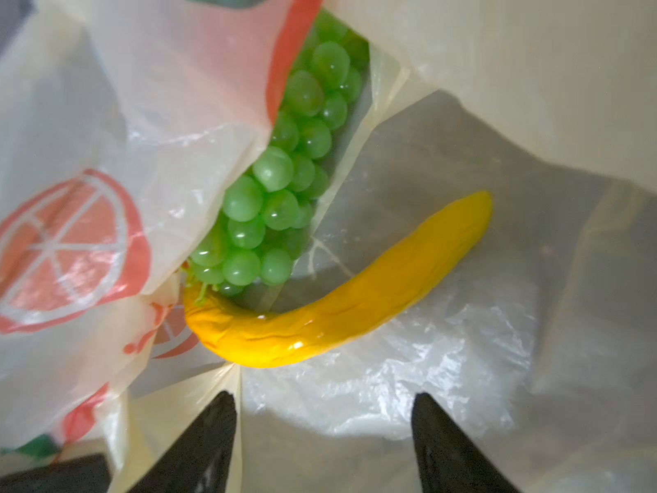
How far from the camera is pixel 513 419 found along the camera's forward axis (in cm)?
13.4

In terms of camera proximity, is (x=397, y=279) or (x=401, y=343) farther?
(x=401, y=343)

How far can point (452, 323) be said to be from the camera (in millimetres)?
143

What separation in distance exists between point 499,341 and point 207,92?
15.4 centimetres

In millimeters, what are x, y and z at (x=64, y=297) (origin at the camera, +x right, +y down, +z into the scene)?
(-86, 15, 89)

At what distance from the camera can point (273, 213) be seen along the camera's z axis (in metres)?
0.128

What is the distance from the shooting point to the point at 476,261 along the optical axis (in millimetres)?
139

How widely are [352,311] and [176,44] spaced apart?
0.109 m

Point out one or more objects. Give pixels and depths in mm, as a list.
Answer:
- yellow banana (331, 315): 134 mm

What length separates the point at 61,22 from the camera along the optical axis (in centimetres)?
6.2

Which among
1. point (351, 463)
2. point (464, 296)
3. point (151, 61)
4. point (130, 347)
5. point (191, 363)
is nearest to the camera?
point (151, 61)

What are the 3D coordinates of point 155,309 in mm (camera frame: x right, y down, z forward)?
(-79, 27, 125)

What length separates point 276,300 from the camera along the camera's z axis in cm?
17.9

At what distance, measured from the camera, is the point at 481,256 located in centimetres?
13.8

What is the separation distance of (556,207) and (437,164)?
0.182 feet

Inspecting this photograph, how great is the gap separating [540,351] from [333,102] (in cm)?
15.0

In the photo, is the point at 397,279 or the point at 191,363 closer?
the point at 397,279

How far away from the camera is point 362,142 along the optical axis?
15.9cm
